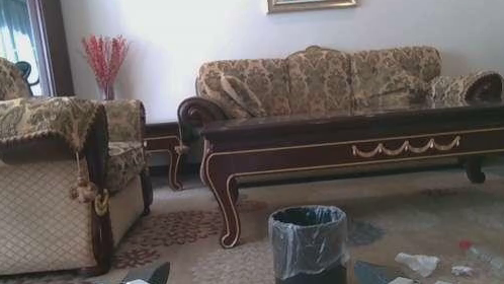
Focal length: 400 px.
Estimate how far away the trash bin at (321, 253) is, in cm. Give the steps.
True size ≈ 20.8 cm
Opposite edges: (273, 255), (348, 253)
Apparent size = √((348 - 273)² + (255 - 253)²) = 75 px
Distance from the camera = focal length · true size / apparent size = 400 · 20.8 / 75 = 110.9 cm
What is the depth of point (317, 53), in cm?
337.0
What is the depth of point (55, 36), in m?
3.260
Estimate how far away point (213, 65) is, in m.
3.298
